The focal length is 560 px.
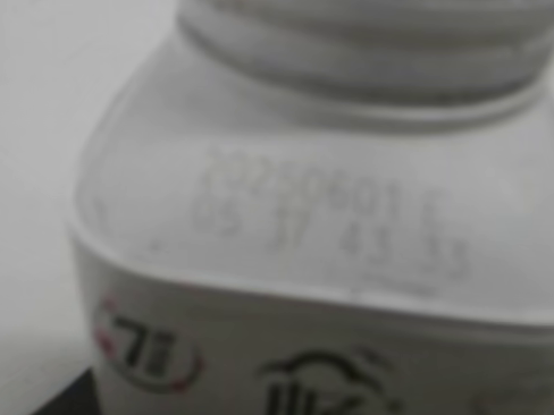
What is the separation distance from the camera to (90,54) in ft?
0.928

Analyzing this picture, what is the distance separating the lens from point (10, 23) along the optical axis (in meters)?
0.305

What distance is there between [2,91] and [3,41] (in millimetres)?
58

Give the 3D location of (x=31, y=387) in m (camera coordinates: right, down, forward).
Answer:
(-0.054, 0.040, 0.127)

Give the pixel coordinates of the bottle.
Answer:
(346, 264)

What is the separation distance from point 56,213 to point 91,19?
0.591 ft

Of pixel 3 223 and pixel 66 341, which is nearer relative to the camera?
pixel 66 341

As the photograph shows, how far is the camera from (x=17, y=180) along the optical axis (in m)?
0.194

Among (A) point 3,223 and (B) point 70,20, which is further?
(B) point 70,20

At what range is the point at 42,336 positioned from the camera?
139 millimetres

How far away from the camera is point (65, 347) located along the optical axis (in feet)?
0.449

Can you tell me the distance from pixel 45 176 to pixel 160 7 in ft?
0.615

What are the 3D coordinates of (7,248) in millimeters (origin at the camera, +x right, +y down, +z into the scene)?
(-79, 12, 165)

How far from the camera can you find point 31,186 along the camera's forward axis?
0.631 ft

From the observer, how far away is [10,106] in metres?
0.235

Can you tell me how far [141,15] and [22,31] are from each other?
0.068 meters

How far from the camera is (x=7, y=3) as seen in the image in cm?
32.7
